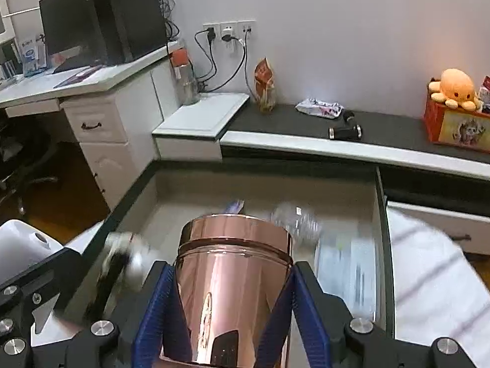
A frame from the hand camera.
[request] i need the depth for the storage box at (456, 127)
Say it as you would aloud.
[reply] eighty-seven centimetres
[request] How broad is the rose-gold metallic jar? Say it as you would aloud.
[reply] three centimetres
